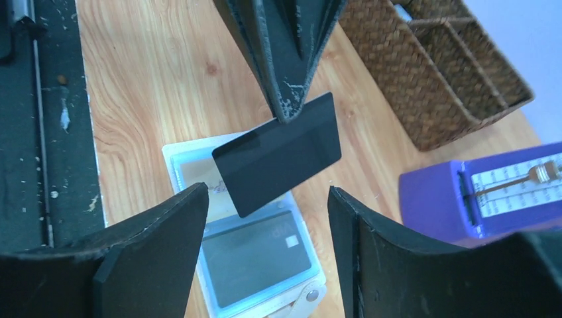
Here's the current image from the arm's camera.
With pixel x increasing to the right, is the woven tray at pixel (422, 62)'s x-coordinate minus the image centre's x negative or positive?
Positive
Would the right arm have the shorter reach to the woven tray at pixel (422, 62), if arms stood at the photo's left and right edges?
Yes
